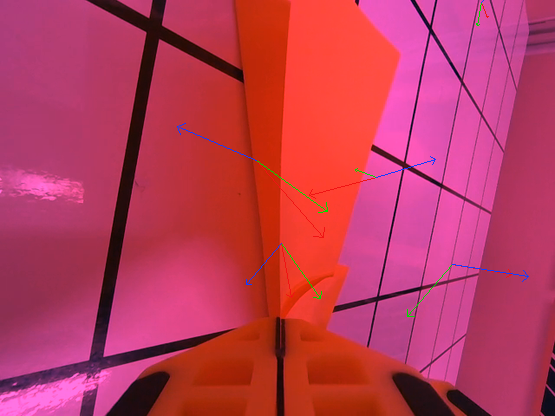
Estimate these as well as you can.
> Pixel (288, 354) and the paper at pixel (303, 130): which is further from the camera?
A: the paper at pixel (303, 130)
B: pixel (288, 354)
A: the paper at pixel (303, 130)
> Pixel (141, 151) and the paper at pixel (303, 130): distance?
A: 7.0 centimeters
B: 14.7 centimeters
A: 7.0 centimeters
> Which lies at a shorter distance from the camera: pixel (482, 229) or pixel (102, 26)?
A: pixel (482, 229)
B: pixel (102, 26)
B: pixel (102, 26)
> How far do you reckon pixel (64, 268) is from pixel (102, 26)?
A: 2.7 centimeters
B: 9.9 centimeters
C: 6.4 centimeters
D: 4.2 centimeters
C: 6.4 centimeters
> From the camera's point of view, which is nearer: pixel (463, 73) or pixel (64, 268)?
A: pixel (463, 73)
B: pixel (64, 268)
B: pixel (64, 268)
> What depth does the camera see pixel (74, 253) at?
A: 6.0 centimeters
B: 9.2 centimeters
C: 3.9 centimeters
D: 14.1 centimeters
B: 9.2 centimeters
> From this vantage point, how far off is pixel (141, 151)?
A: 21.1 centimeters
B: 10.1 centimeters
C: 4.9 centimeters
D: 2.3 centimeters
B: 10.1 centimeters
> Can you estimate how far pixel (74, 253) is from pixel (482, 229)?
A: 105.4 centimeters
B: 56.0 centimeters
B: 56.0 centimeters
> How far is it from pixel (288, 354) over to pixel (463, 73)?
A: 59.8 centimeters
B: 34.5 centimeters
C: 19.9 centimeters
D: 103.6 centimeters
B: 34.5 centimeters
